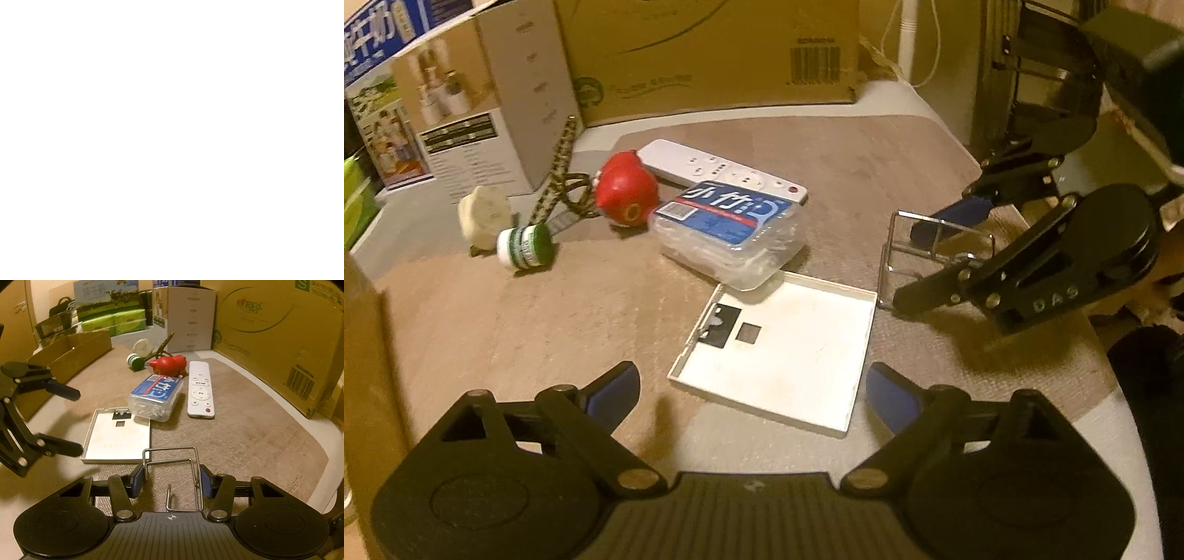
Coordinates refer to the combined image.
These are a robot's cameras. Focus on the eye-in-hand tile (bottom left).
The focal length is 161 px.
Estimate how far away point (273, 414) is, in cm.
23.0
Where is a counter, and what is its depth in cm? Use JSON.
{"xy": [247, 431], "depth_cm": 20.7}
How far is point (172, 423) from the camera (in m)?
0.218
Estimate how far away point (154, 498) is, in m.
0.150
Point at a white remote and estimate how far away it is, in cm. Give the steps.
Pixel: (200, 390)
Edge pixels: (187, 389), (212, 389)
Span in pixels = 212 − 187 = 25 px
Real span ≈ 4.0 cm
Depth = focal length × real span / span in pixels = 161 × 4.0 / 25 = 25.8 cm
